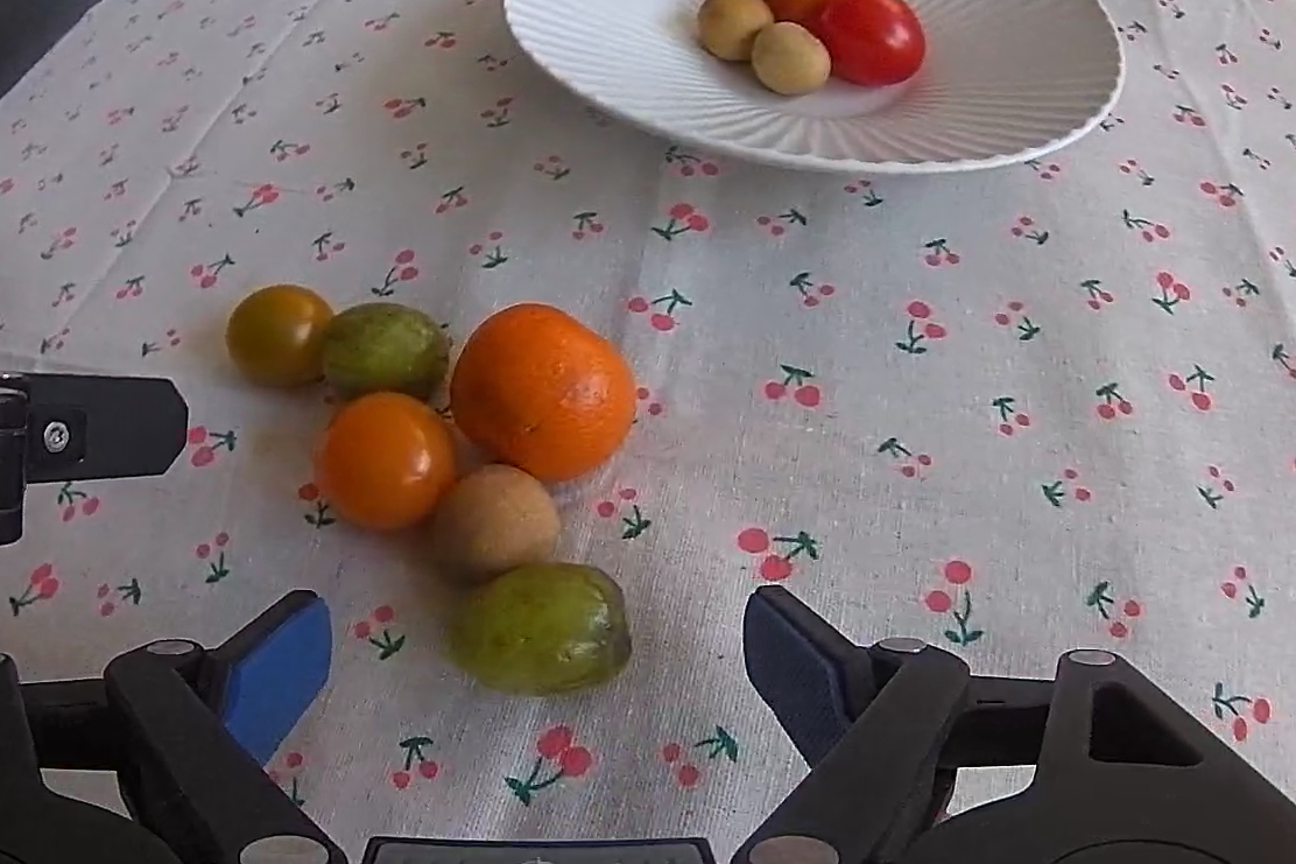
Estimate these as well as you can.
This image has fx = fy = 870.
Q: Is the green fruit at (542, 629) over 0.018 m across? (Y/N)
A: Y.
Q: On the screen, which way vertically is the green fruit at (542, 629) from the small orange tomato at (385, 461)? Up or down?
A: down
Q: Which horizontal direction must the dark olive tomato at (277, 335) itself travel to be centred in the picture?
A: right
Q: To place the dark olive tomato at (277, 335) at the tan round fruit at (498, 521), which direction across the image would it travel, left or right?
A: right
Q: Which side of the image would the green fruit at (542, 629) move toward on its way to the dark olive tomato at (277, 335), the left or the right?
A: left
